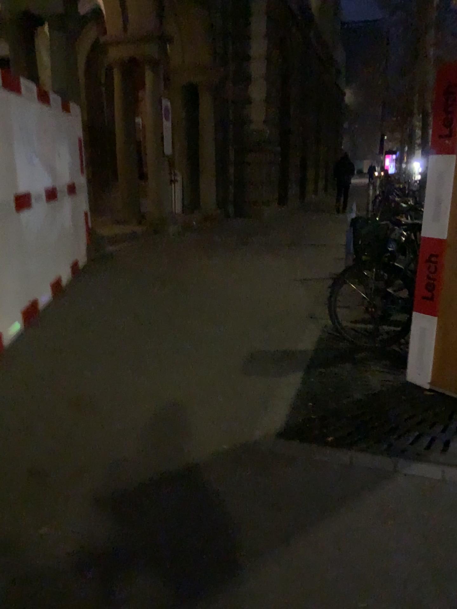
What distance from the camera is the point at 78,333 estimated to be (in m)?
4.29

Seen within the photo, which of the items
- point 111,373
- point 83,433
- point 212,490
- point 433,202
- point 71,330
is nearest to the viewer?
point 212,490

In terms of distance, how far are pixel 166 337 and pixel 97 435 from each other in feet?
5.08

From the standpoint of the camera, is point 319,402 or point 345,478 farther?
point 319,402

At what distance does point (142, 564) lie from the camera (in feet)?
6.08

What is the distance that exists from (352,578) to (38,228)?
4.07m

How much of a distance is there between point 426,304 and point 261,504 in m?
1.75

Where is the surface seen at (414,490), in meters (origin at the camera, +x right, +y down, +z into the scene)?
(0.84, 0.87, 2.27)

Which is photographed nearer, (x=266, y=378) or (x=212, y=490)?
(x=212, y=490)

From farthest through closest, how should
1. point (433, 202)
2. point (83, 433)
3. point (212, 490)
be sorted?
point (433, 202), point (83, 433), point (212, 490)

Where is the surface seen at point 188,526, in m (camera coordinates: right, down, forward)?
(-0.16, 0.93, 2.06)

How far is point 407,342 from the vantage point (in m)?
3.50

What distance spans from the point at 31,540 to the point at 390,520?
145cm

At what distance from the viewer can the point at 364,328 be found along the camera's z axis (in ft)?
13.0

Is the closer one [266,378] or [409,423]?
[409,423]

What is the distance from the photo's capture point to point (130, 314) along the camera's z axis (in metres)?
4.80

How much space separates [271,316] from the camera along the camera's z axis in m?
4.82

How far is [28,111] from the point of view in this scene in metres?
4.58

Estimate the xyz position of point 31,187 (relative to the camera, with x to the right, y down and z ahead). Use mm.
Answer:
(-1792, -1002, 4590)

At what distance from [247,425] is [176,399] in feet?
1.70

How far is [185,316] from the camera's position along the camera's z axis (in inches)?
188

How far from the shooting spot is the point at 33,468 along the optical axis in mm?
2436

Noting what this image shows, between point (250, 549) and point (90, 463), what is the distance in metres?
0.95
